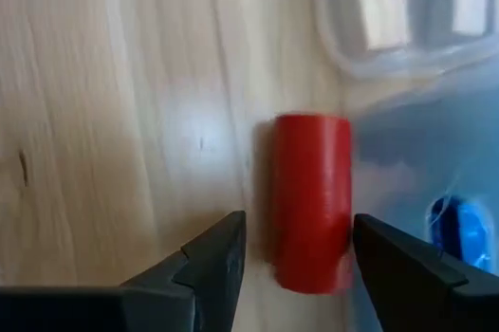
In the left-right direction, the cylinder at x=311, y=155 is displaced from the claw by 2 mm right.
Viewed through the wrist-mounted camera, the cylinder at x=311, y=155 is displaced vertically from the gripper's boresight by 24 mm up.
